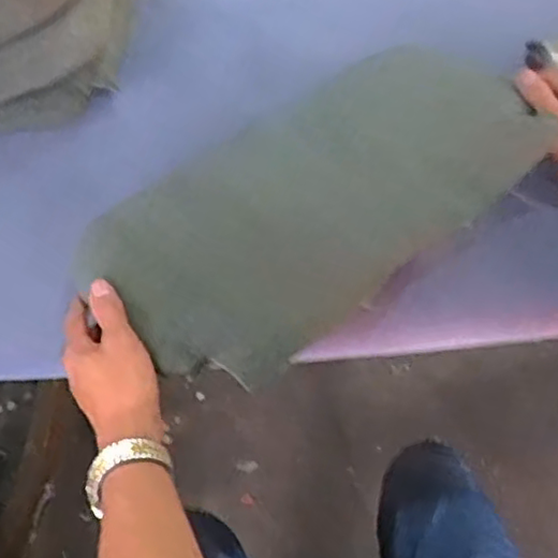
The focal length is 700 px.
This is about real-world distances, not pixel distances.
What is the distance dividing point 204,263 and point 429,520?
1.152 feet

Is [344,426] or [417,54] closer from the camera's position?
[417,54]

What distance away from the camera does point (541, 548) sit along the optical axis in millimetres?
1186

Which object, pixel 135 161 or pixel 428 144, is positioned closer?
pixel 428 144

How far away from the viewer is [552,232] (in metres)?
0.605

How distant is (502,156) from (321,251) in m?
0.182

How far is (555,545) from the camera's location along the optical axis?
3.886ft

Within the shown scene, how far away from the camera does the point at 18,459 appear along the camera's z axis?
135.6 centimetres

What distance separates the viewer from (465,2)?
0.994 metres

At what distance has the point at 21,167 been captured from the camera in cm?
77.7

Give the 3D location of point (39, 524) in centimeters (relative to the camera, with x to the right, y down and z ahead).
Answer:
(-44.7, 45.6, 127.6)

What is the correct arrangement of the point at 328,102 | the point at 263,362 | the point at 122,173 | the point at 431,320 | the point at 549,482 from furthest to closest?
the point at 549,482 → the point at 122,173 → the point at 328,102 → the point at 431,320 → the point at 263,362

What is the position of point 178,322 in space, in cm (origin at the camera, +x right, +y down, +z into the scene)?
(-7.5, 3.2, 51.3)

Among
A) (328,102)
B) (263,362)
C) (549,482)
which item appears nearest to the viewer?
(263,362)

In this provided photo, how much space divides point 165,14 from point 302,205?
1.816 feet

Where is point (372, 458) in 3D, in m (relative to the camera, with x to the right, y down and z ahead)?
(0.173, 0.333, 1.301)

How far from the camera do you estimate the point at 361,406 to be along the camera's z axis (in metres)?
1.342

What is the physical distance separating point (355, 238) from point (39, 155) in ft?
1.325

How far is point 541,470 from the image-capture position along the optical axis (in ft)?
4.125

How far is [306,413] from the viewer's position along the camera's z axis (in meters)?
1.331

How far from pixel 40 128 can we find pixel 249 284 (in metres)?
0.397

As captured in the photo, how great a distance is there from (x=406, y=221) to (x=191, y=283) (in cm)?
19.5

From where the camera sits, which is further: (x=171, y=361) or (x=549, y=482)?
(x=549, y=482)
